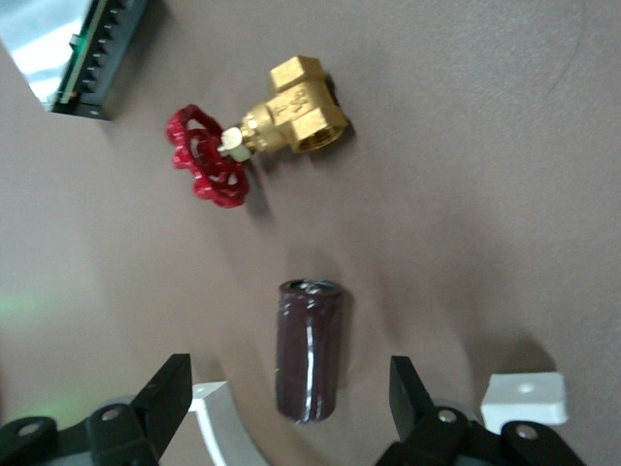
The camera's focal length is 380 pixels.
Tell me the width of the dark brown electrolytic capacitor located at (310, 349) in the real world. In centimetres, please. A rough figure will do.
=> Roughly 3 centimetres.
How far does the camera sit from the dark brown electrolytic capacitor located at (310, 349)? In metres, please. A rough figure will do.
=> Roughly 0.17 metres.
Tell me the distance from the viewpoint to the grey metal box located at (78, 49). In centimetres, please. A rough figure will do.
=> Roughly 21 centimetres.
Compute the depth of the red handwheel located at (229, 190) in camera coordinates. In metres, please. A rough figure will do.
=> Roughly 0.18 metres.
